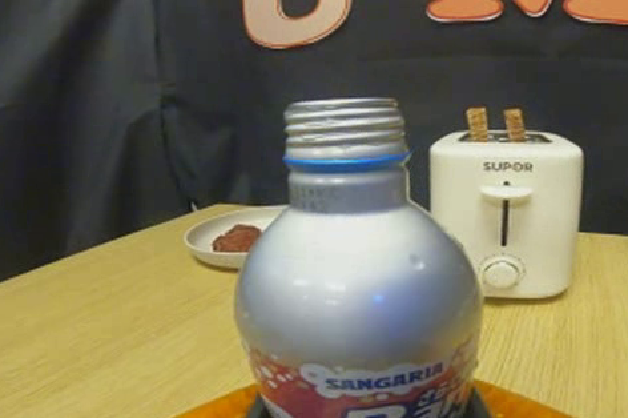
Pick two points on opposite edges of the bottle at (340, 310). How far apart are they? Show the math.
Real span ≈ 6.1 cm
Edge pixels: (245, 346), (471, 263)
Apparent span = √((471 − 245)² + (346 − 263)²) = 241 px
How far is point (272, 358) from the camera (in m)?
0.10
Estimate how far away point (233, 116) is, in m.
0.90
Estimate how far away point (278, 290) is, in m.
0.10
